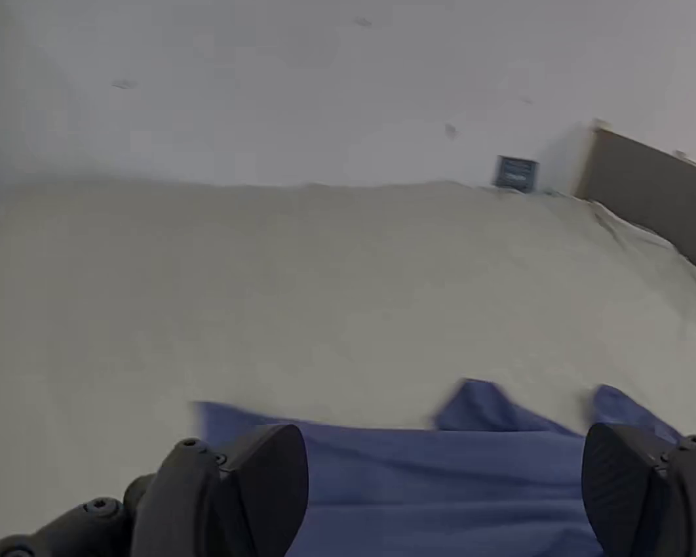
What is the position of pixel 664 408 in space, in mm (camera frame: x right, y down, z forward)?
(445, 204, 382)

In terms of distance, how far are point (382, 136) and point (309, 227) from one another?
47.4 centimetres

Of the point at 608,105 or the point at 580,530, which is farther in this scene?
the point at 608,105

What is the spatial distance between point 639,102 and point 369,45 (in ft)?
4.08

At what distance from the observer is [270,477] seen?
0.300ft

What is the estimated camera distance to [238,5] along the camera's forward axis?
78.3 cm

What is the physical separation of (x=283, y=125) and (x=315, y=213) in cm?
33.9

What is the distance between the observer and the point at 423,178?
3.825ft

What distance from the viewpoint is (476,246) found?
0.76 meters

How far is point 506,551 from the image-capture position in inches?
9.48

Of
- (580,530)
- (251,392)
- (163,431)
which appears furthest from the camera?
(251,392)

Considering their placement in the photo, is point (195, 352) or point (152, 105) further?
point (152, 105)

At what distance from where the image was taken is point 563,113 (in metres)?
1.13

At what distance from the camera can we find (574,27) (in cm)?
94.6

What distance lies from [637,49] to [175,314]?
1797 millimetres

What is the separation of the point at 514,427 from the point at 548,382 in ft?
0.39

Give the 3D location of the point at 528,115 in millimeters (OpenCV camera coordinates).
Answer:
(615, -582, 1118)

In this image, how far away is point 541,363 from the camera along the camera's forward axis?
18.42 inches

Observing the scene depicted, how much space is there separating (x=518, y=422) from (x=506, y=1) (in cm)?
119.5

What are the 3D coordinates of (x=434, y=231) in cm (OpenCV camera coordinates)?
(18.9, -10.3, 80.4)

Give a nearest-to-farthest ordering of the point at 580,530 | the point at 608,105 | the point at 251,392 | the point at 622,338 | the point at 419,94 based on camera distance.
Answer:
the point at 580,530
the point at 251,392
the point at 622,338
the point at 419,94
the point at 608,105

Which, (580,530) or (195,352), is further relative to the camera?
(195,352)

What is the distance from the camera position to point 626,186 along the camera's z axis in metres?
0.99
